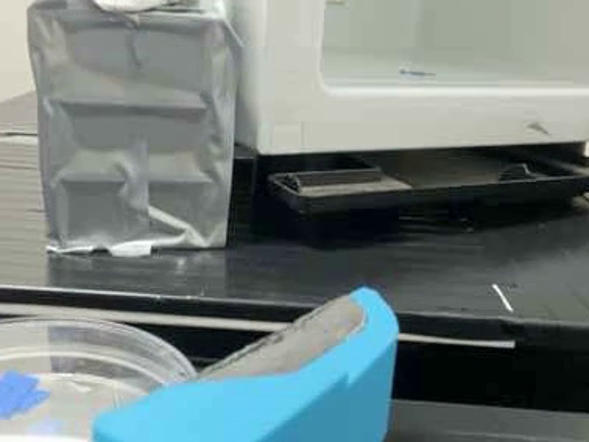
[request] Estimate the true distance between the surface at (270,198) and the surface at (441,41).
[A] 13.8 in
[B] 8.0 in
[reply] [A]
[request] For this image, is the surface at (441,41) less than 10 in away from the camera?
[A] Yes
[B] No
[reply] [B]
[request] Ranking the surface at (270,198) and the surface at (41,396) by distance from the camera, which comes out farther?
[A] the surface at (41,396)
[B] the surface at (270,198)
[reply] [B]
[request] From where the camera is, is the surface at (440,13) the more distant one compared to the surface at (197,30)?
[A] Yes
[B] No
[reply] [A]
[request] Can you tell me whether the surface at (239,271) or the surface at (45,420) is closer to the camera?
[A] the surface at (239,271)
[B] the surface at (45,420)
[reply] [B]
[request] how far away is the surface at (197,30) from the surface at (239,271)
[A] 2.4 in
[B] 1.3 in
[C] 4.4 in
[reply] [C]
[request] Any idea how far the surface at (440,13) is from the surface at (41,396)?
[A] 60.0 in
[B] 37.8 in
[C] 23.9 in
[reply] [C]
